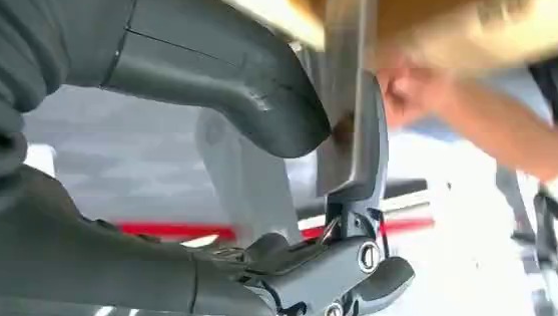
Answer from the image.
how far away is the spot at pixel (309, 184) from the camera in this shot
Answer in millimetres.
About 4439mm

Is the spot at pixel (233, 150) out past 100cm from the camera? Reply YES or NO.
YES

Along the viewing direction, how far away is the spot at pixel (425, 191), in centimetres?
About 516.8cm

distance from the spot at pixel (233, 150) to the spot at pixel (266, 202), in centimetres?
About 17.6cm

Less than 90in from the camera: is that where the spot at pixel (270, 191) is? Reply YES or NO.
YES

